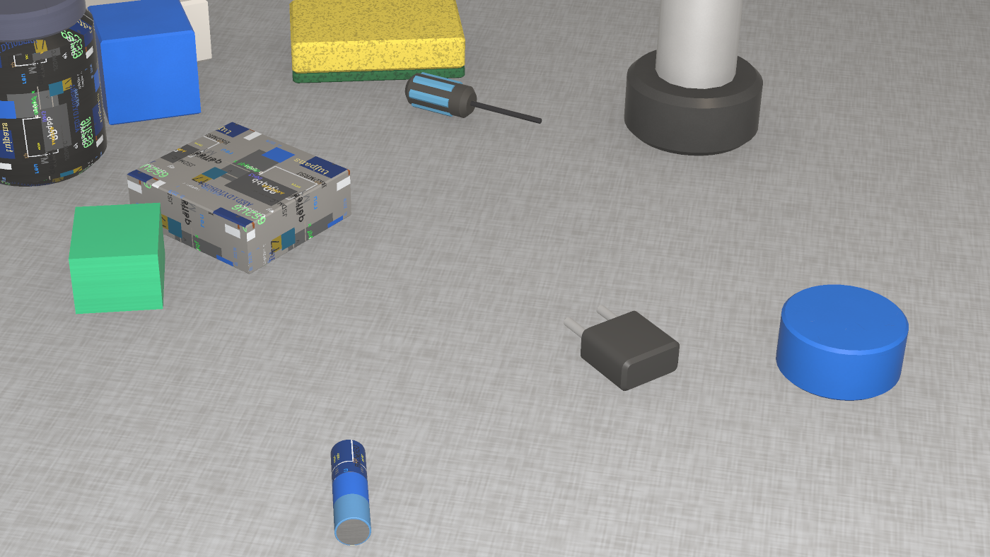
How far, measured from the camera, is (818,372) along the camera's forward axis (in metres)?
0.763

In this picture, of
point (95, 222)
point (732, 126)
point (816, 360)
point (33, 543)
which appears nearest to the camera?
point (33, 543)

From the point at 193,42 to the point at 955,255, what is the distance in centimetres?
42.5

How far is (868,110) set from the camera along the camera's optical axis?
101.0cm

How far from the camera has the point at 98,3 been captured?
1019 mm

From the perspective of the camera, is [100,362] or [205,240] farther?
[205,240]

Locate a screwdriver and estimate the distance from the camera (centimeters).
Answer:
(450,97), 98.1 centimeters

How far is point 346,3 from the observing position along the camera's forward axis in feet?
3.483

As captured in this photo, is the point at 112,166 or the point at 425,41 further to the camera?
the point at 425,41

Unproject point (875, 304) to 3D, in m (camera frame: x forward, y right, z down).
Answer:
(0.785, 0.171, 0.012)

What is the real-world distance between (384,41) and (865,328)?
37.4 cm

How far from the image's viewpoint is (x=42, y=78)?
2.889ft

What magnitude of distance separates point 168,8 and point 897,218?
0.420m

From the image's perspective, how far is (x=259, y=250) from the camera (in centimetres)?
84.6

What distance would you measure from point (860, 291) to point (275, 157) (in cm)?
30.3

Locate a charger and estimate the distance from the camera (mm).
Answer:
[626,348], 769 mm

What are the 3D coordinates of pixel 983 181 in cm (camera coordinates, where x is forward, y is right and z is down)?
(94.0, 26.4, -5.2)

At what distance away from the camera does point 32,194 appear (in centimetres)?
90.9

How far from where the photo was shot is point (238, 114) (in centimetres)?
99.1
